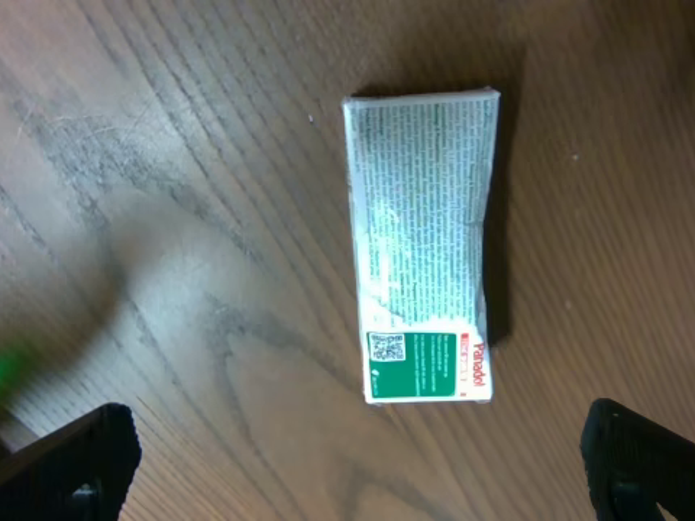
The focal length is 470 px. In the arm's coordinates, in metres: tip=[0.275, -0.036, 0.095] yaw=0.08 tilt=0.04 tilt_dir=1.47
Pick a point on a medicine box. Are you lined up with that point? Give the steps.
Medicine box: pixel (424, 248)
Spot straight below the gripper: (344, 237)
Offset right in the picture ≈ 0.027 m
Offset up in the picture ≈ 0.009 m, after correcting for the viewing angle (in raw pixels, the point is below the landing spot)
Picture right, in the arm's axes = (cos(yaw), sin(yaw)) = (cos(0.08), sin(0.08)) = (0.997, 0.080)
Picture up, in the arm's axes = (-sin(yaw), cos(yaw)) = (-0.080, 0.997)
Move = offset right × picture right + offset up × picture up = 0.027 × (0.997, 0.080) + 0.009 × (-0.080, 0.997) = (0.026, 0.011) m
New position = tip + move = (0.275, -0.036) + (0.026, 0.011) = (0.301, -0.025) m
Distance to move = √(0.026² + 0.011²) = 0.028 m
Lined up (within 0.02 m)? 0.028 ≥ 0.02, so no
